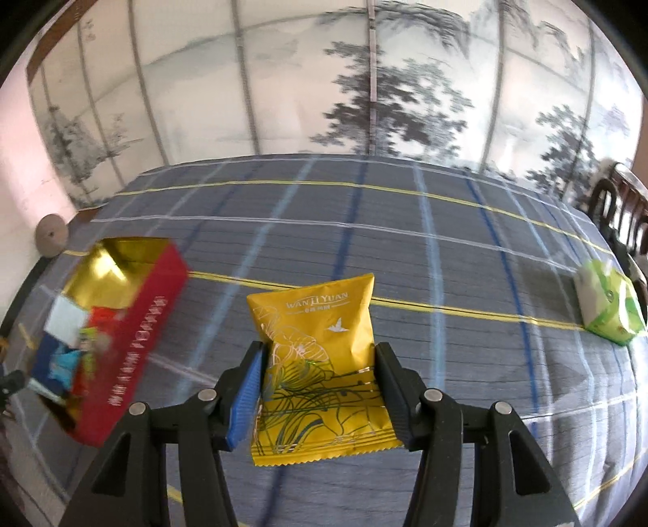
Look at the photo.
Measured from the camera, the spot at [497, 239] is 278 millimetres away.
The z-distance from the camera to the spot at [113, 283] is 268 millimetres.
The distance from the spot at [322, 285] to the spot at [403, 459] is 136 millimetres.
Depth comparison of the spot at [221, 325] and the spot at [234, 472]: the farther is the spot at [221, 325].
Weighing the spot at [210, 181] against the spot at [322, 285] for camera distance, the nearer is the spot at [322, 285].
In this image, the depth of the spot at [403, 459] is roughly 135 millimetres.
